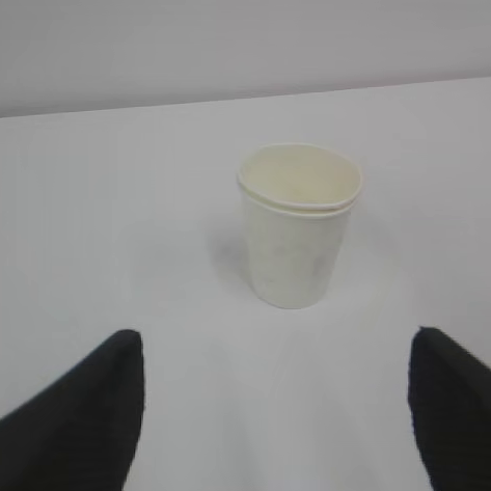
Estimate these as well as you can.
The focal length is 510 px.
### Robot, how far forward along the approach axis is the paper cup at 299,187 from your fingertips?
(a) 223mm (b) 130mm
a

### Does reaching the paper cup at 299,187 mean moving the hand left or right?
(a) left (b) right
b

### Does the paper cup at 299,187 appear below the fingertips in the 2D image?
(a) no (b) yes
a

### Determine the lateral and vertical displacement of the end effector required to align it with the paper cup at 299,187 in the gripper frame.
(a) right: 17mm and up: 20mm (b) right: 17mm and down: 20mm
b

